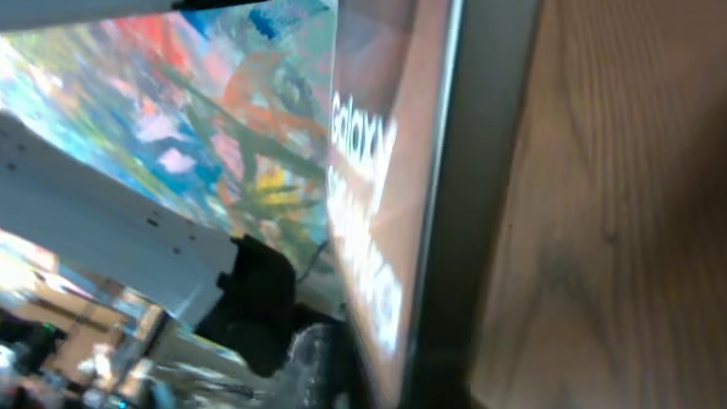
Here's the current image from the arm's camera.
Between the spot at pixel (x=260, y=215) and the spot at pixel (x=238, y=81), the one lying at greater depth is the spot at pixel (x=260, y=215).
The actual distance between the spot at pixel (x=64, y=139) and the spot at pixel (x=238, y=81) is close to 0.81m.
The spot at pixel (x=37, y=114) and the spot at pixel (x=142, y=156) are 0.35m apart.
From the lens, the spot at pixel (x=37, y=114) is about 1.22m away.
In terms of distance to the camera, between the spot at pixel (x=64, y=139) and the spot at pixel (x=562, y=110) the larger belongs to the spot at pixel (x=64, y=139).
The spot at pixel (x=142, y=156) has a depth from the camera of 1.26m.
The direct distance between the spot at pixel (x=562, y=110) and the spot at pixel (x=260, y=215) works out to 1.15m.
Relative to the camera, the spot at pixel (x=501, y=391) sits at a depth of 0.26m.
